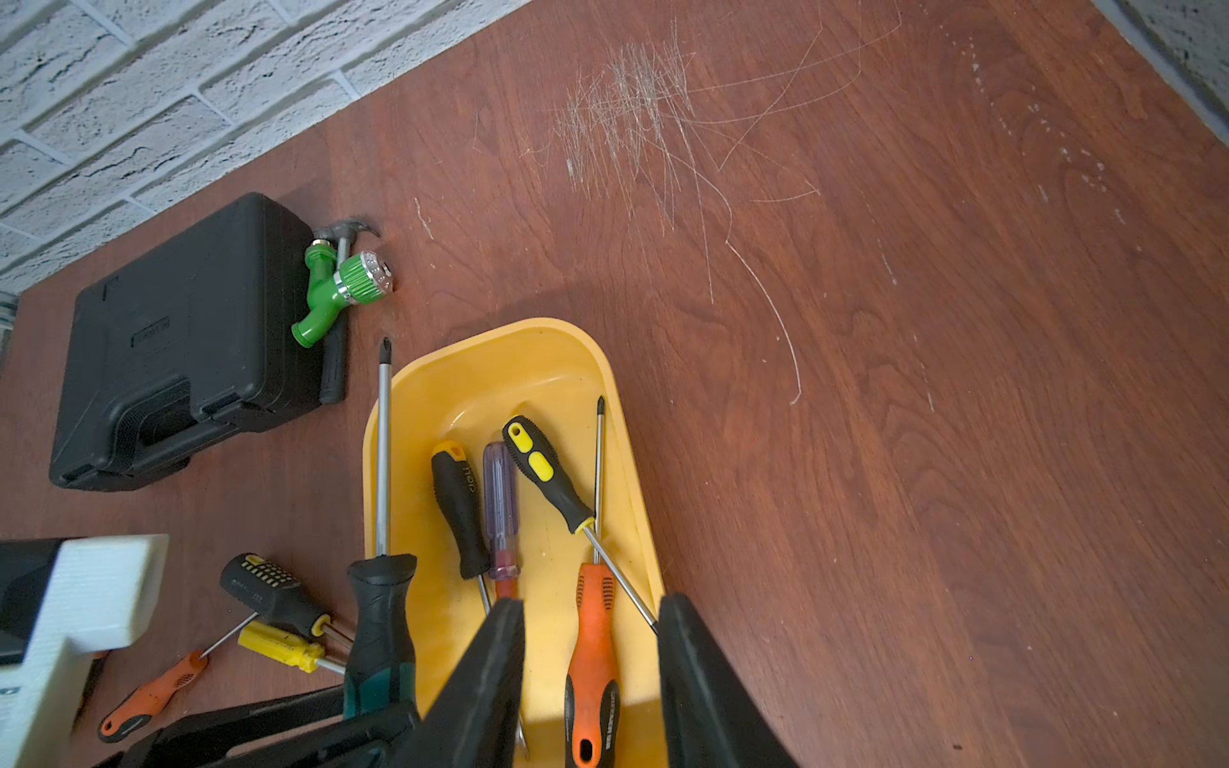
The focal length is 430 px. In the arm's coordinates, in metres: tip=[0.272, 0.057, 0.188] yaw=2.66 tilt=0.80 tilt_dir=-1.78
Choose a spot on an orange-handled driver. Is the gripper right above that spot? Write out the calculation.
Orange-handled driver: at (591, 638)
Where the gripper would land: (677, 558)
Gap right in the picture ≈ -0.048 m
Gap up in the picture ≈ -0.038 m
Picture right, in the arm's axes = (cos(yaw), sin(yaw)) = (cos(2.66), sin(2.66)) = (-0.886, 0.463)
Picture up, in the arm's axes = (-sin(yaw), cos(yaw)) = (-0.463, -0.886)
Move = gap right × picture right + gap up × picture up = -0.048 × (-0.886, 0.463) + (-0.038) × (-0.463, -0.886) = (0.060, 0.011) m
New position = tip + move = (0.272, 0.057) + (0.060, 0.011) = (0.332, 0.068) m
Length of the move = √(0.060² + 0.011²) = 0.061 m
Lined up (within 0.02 m)? 0.061 ≥ 0.02, so no
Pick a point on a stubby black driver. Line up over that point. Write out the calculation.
Stubby black driver: at (273, 591)
Where the gripper would land: (677, 558)
Gap right in the picture ≈ -0.290 m
Gap up in the picture ≈ -0.028 m
Picture right, in the arm's axes = (cos(yaw), sin(yaw)) = (cos(2.66), sin(2.66)) = (-0.886, 0.463)
Picture up, in the arm's axes = (-sin(yaw), cos(yaw)) = (-0.463, -0.886)
Move = gap right × picture right + gap up × picture up = -0.290 × (-0.886, 0.463) + (-0.028) × (-0.463, -0.886) = (0.270, -0.109) m
New position = tip + move = (0.272, 0.057) + (0.270, -0.109) = (0.542, -0.052) m
Length of the move = √(0.270² + (-0.109)²) = 0.291 m
Lined up before the move (within 0.02 m)? 0.291 ≥ 0.02, so no
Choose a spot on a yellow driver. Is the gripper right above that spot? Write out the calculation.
Yellow driver: at (279, 644)
Where the gripper would land: (677, 558)
Gap right in the picture ≈ -0.286 m
Gap up in the picture ≈ -0.061 m
Picture right, in the arm's axes = (cos(yaw), sin(yaw)) = (cos(2.66), sin(2.66)) = (-0.886, 0.463)
Picture up, in the arm's axes = (-sin(yaw), cos(yaw)) = (-0.463, -0.886)
Move = gap right × picture right + gap up × picture up = -0.286 × (-0.886, 0.463) + (-0.061) × (-0.463, -0.886) = (0.282, -0.078) m
New position = tip + move = (0.272, 0.057) + (0.282, -0.078) = (0.554, -0.021) m
Length of the move = √(0.282² + (-0.078)²) = 0.293 m
Lined up (within 0.02 m)? 0.293 ≥ 0.02, so no
